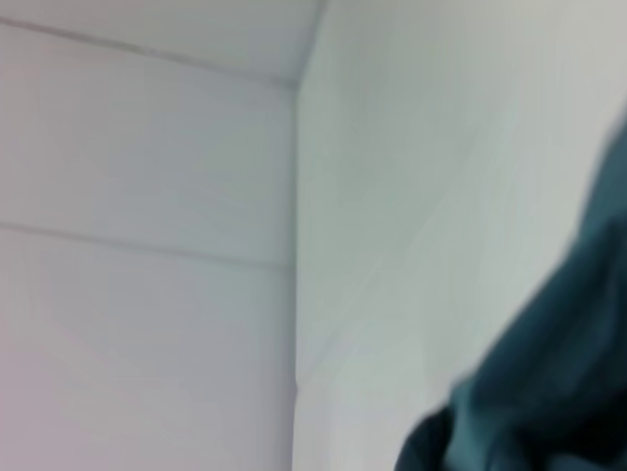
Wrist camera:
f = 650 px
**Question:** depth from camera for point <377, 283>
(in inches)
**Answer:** Relative to the camera, point <377, 283> sits at a depth of 26 inches.

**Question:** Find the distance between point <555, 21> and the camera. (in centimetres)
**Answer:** In camera coordinates, point <555, 21> has a depth of 40 centimetres.

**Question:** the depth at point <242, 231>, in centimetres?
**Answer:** Along the camera's viewing axis, point <242, 231> is 110 centimetres out.

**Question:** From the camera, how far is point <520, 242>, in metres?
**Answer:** The camera sees point <520, 242> at a depth of 0.41 metres.

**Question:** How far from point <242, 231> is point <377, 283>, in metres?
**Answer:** Measured point to point, point <377, 283> and point <242, 231> are 0.48 metres apart.

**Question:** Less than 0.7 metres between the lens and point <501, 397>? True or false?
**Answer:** True.

